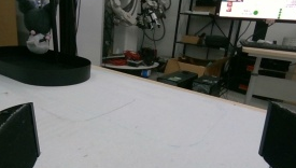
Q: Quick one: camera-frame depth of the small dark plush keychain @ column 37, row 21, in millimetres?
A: 511 millimetres
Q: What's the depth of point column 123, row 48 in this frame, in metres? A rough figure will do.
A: 3.19 metres
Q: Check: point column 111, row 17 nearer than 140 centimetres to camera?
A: no
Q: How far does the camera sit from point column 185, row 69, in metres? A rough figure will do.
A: 2.70 metres
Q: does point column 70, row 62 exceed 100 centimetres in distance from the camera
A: no
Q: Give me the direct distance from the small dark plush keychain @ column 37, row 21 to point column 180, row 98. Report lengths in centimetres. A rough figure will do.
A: 36 centimetres
